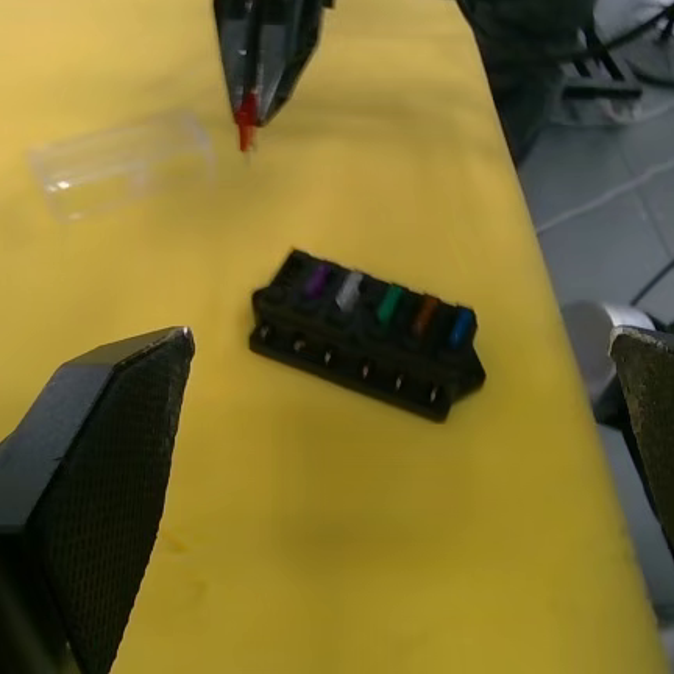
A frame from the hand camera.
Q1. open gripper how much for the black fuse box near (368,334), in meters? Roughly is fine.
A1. 0.05 m wide.

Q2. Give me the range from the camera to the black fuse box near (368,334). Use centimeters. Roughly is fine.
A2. Close to 25 cm.

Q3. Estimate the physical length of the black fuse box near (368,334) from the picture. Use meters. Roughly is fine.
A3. That's around 0.10 m.

